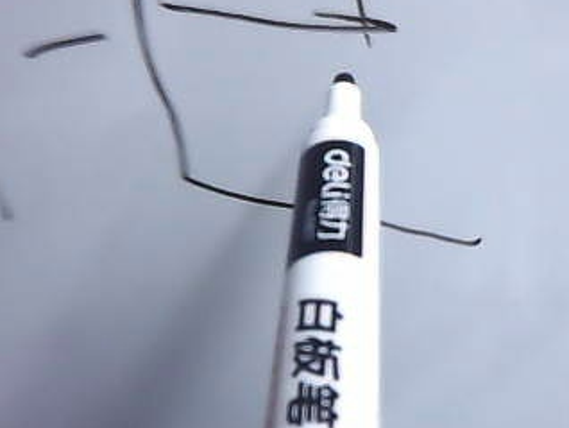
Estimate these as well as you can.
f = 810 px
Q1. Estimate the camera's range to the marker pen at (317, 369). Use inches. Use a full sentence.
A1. The depth of the marker pen at (317, 369) is 4.2 inches.

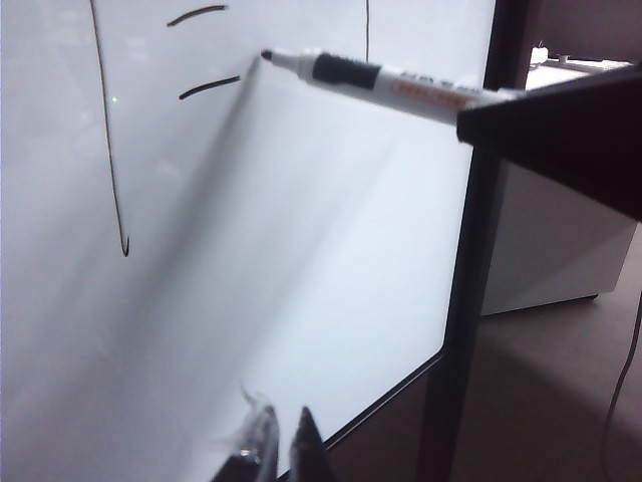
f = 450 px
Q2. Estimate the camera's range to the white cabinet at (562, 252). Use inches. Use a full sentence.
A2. The depth of the white cabinet at (562, 252) is 56.9 inches.

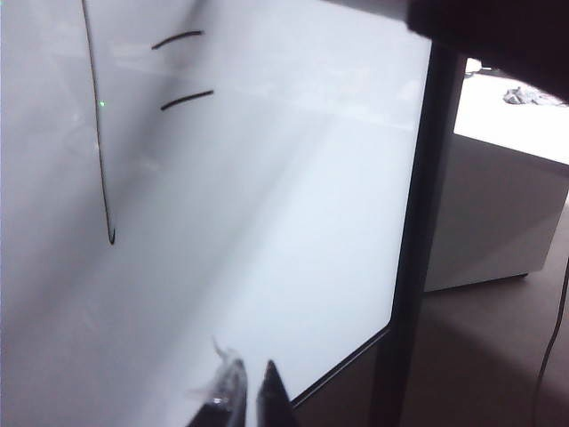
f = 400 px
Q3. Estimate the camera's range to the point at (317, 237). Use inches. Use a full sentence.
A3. The depth of the point at (317, 237) is 12.7 inches.

